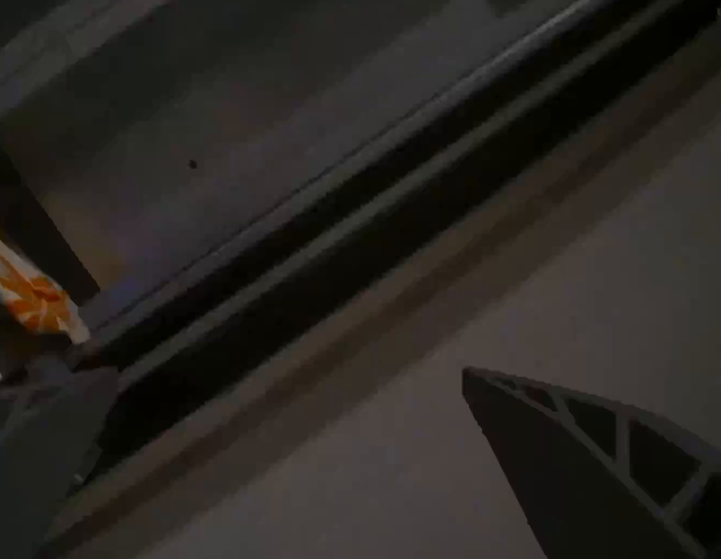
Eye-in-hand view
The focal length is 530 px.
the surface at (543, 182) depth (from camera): 22.5 centimeters
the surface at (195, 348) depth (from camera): 23.0 centimeters
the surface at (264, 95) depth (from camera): 29.8 centimeters
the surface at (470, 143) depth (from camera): 24.5 centimeters
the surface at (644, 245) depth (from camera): 31.0 centimeters
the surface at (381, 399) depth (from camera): 28.2 centimeters
